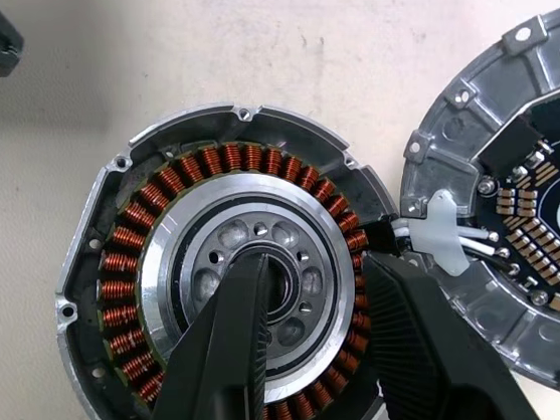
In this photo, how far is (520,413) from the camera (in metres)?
0.05

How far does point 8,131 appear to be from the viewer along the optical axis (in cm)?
10.2

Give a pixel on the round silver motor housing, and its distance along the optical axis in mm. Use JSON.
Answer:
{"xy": [163, 269], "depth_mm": 91}

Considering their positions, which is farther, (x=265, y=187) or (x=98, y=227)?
(x=265, y=187)

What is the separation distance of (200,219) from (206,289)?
17mm

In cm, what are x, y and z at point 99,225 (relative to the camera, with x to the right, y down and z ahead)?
(-4.0, 0.4, 8.7)

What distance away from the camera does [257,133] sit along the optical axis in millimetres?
111

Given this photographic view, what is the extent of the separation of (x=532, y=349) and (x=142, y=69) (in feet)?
0.44

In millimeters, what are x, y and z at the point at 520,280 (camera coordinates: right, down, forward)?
(63, 19, 104)

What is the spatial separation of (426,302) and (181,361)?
0.04 meters

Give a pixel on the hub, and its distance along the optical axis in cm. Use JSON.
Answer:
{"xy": [291, 331], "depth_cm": 10.2}

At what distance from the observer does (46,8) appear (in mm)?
113

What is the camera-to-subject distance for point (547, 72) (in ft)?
0.29

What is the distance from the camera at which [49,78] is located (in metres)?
0.11

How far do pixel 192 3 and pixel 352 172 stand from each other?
0.08 meters

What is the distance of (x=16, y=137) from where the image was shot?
103mm

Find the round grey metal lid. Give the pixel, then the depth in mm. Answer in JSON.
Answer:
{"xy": [486, 114], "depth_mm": 97}

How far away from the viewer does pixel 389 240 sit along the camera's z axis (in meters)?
0.12

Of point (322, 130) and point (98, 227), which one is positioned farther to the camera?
point (322, 130)

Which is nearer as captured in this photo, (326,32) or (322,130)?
(322,130)
